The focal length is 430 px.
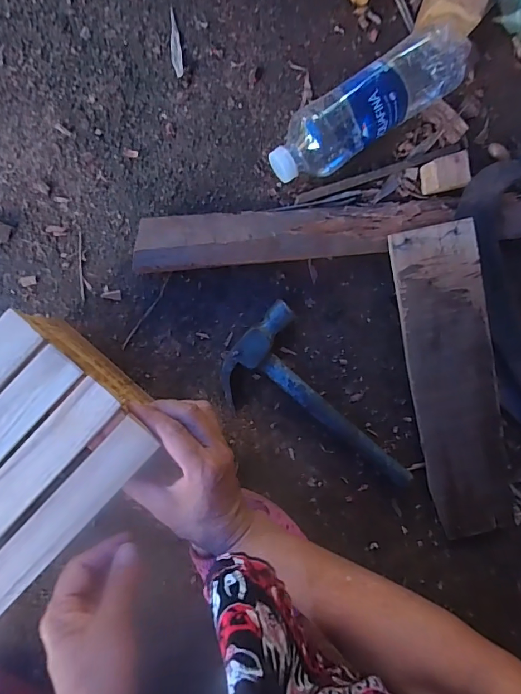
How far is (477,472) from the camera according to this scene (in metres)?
0.47

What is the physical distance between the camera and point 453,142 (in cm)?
46.4

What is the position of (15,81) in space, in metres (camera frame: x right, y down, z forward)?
(-0.242, -0.262, 0.429)

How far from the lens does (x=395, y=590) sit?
0.33m

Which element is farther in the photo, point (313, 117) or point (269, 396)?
point (269, 396)

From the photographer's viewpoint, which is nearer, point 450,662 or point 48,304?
point 450,662

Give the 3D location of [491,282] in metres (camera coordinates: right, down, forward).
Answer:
(0.237, -0.066, 0.446)

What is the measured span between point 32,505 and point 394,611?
0.28 meters

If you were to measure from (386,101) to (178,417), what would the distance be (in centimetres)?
34.1

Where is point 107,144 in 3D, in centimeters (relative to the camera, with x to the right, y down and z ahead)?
(-15.5, -20.5, 44.0)

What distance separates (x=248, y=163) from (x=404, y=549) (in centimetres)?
45.6

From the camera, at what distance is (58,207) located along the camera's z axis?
43.7 cm

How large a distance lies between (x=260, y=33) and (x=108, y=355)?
0.36 m

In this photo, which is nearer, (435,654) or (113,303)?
(435,654)

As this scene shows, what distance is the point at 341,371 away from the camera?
469 millimetres

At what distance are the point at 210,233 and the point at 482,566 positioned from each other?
47.6 cm

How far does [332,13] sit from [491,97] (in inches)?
7.61

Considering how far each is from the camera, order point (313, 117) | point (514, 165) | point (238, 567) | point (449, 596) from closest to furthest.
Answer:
point (238, 567), point (313, 117), point (514, 165), point (449, 596)

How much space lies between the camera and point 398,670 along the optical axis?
0.30m

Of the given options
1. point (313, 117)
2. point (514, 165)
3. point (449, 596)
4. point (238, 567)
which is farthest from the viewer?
point (449, 596)

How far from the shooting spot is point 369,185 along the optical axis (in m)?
0.46

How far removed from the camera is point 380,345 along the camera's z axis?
475 mm

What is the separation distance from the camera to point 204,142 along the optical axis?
0.45 meters
